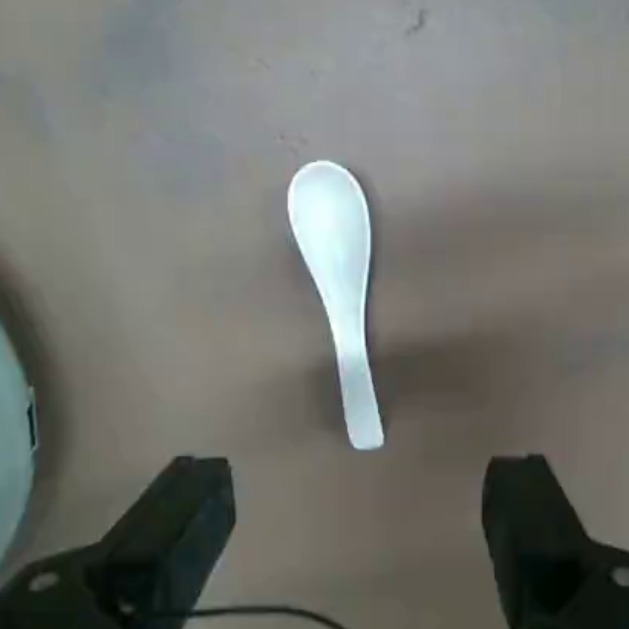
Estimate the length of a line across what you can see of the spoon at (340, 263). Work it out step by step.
True size ≈ 14.1 cm
Edge pixels: (315, 161), (383, 434)
Apparent size = √((383 - 315)² + (434 - 161)²) = 281 px
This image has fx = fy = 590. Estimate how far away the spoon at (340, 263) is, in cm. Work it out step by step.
Depth = focal length · true size / apparent size = 590 · 14.1 / 281 = 29.6 cm
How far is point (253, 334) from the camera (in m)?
0.29
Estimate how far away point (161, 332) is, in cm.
29.3
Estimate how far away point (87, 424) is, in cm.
30.4
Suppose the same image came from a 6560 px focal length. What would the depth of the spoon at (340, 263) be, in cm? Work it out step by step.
Depth = focal length · true size / apparent size = 6560 · 14.1 / 281 = 329.2 cm
